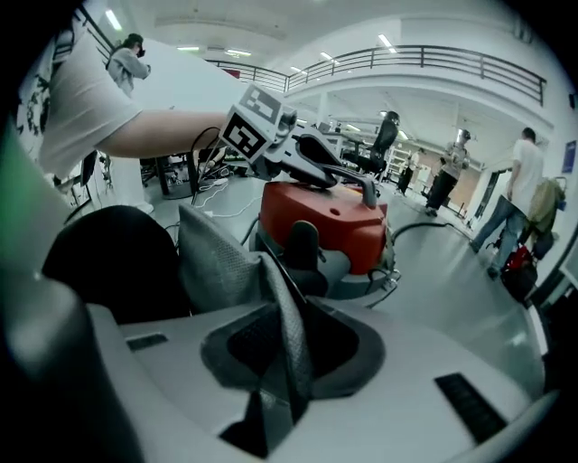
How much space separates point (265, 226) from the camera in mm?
196

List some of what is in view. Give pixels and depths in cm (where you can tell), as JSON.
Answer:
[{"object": "grey mesh dust bag", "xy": [221, 261]}, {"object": "hose", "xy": [418, 225], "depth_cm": 124.1}]

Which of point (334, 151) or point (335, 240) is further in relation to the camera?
point (334, 151)

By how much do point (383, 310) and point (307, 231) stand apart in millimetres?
618

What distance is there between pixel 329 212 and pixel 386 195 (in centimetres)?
263.7

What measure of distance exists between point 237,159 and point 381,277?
428.9 cm

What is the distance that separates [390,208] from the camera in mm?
1565

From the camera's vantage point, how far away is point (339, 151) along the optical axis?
166.3 centimetres

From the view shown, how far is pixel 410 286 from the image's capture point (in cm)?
57.8

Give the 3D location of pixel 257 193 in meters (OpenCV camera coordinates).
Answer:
(-0.390, -0.393, 1.407)

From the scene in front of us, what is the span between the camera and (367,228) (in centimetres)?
15.3

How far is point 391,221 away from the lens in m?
1.225

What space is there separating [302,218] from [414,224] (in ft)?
5.651

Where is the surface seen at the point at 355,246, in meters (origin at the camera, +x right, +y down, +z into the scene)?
(0.072, 0.020, 0.152)

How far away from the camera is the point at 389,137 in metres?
1.367

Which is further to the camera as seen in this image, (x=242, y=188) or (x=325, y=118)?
(x=325, y=118)

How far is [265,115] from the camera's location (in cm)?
14.0

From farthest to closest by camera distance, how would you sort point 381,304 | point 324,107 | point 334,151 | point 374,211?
point 324,107
point 381,304
point 334,151
point 374,211
